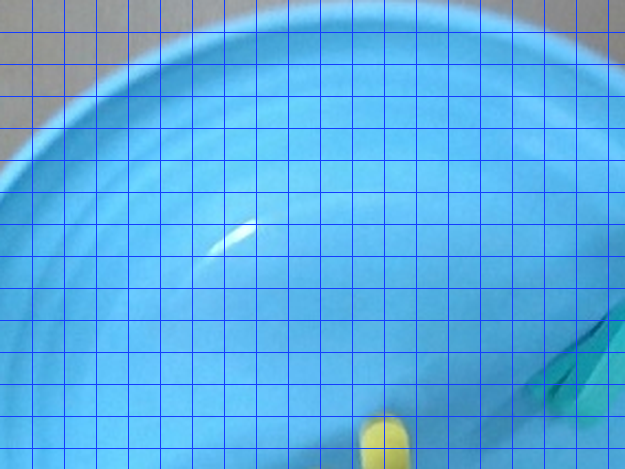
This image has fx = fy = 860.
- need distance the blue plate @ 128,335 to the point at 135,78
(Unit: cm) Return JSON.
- {"answer_cm": 5.9}
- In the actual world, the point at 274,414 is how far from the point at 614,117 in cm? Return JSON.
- {"answer_cm": 10.1}
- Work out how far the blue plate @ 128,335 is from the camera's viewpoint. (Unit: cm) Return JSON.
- {"answer_cm": 19.9}
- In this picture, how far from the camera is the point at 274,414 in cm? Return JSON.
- {"answer_cm": 20.0}
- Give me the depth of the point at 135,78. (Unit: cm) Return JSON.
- {"answer_cm": 17.8}
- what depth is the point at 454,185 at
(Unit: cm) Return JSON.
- {"answer_cm": 19.1}
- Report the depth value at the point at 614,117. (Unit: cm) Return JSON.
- {"answer_cm": 17.5}
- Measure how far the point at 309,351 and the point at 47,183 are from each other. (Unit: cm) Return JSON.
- {"answer_cm": 6.8}
